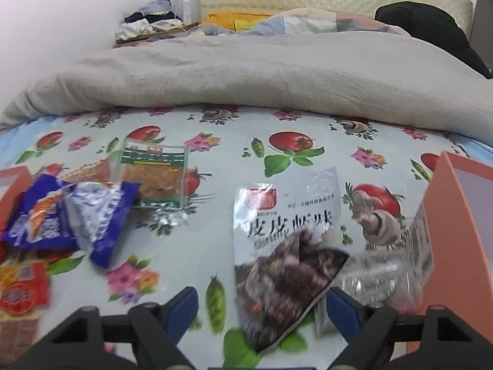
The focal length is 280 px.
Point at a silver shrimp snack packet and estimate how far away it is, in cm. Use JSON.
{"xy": [284, 255], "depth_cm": 23.4}
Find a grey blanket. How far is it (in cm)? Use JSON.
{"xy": [257, 74], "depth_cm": 46.4}
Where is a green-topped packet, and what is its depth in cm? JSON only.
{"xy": [154, 172], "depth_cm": 34.8}
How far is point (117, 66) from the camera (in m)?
0.51
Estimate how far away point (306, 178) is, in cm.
35.9
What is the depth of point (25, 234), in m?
0.24
